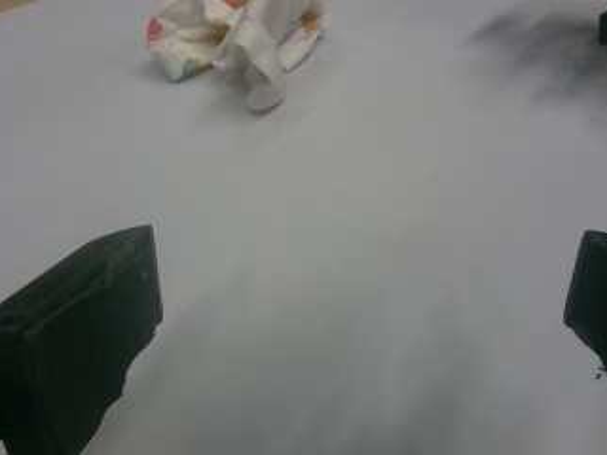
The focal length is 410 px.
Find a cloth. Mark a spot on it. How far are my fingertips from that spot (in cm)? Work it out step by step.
Where the fingertips would meet: at (361, 251), depth ≈ 11.2 cm
Cloth: at (253, 36), depth ≈ 22.3 cm
Forward = object depth − fingertip depth = 22.3 − 11.2 = 11.1 cm
Right of the fingertips ≈ -4.8 cm
Down from the fingertips ≈ -11.0 cm
Total distance = √(forward² + right² + down²) = √(11.1² + (-4.8)² + (-11.0)²) = 16.3 cm
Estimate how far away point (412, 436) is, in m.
0.14
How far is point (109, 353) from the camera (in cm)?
6.9
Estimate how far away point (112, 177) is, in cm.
21.4
